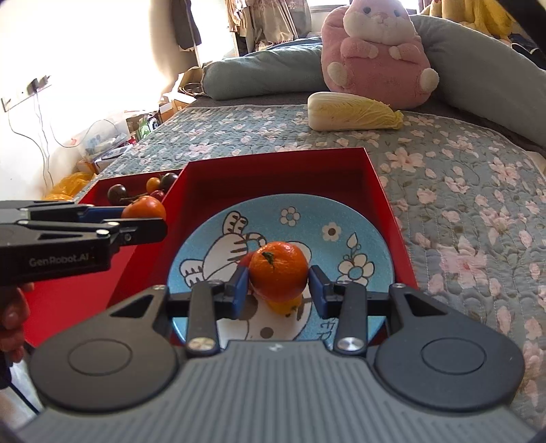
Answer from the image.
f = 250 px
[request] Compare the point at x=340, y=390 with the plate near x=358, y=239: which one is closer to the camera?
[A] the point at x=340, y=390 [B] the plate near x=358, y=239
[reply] A
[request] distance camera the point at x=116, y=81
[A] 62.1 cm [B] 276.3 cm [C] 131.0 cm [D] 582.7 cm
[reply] C
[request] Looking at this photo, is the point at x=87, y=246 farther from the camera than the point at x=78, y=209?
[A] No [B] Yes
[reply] A
